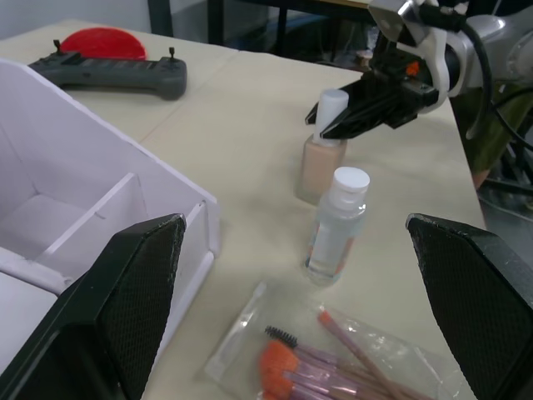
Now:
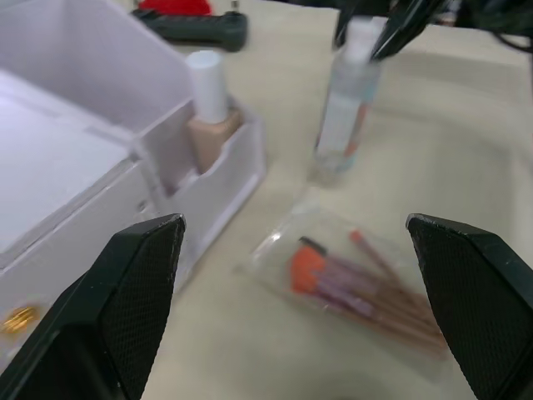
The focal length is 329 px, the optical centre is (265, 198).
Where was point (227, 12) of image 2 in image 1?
[164, 58]
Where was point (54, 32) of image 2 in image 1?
out of view
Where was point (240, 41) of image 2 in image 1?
[178, 90]
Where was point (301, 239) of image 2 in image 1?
[267, 330]
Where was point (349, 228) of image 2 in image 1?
[316, 308]
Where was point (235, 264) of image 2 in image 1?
[194, 373]
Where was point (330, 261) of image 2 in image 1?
[301, 355]
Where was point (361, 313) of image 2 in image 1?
out of view
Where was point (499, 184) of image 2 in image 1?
hidden
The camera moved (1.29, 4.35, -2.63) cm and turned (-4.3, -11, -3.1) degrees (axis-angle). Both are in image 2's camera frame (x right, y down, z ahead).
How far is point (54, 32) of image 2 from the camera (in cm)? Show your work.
Match in image 1: out of view, so can't triangulate
Depth by eye ≈ 26.4 cm
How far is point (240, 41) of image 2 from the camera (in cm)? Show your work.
Match in image 1: (178, 90)
Lens distortion: small
Without the rotation = (178, 90) rotated by (4.3, 11, 3.1) degrees = (248, 63)
Shift in y = 63 - 41 = 22 px
Pixels from centre = 63 - 198 = -135 px
Depth = (focal length · move down - pixels from centre · move ahead) / shift = (329 · 4.35 - (-135) · (-2.63)) / 22 = (1431.15 - 355.05) / 22 = 1076.1 / 22 = 48.9 cm
